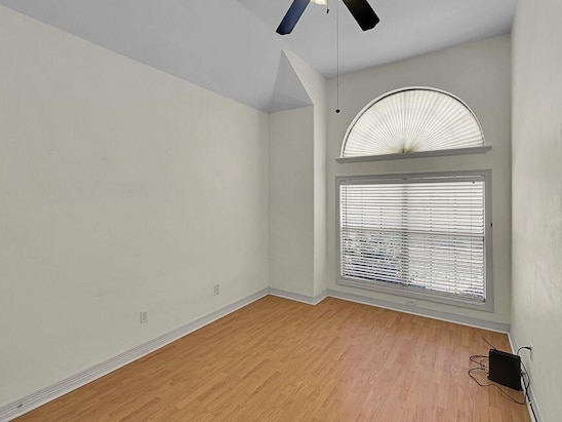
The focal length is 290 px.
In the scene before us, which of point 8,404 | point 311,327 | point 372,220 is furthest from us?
point 372,220

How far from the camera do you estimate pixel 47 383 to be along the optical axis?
2166 millimetres

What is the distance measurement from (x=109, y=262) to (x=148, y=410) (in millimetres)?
1199

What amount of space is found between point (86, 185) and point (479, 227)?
3955 millimetres

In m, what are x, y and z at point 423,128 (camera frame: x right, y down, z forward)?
(1.80, -1.04, 3.60)

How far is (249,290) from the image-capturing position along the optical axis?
4.11m

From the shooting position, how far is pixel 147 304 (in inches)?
112

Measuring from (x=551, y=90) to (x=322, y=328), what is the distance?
2.86 m

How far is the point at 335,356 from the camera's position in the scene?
2.73 meters

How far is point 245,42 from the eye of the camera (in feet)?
10.2

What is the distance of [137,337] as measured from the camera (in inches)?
108

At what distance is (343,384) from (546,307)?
1.50 m

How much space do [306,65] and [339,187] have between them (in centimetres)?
172

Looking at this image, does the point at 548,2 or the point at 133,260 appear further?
the point at 133,260

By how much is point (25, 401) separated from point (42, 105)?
2.10 metres

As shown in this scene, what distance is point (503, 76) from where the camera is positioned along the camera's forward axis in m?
3.09

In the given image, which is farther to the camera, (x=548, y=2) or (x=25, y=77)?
(x=25, y=77)

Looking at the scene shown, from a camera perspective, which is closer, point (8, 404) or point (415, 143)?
point (8, 404)

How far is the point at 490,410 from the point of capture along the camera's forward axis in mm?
1995

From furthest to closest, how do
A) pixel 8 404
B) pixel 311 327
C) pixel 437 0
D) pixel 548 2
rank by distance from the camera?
pixel 311 327 > pixel 437 0 > pixel 8 404 > pixel 548 2

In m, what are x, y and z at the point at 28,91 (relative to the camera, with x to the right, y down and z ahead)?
(-1.77, -0.83, 2.08)

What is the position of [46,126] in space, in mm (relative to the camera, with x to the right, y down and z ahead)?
(-1712, -617, 2163)

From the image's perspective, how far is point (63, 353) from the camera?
2250mm
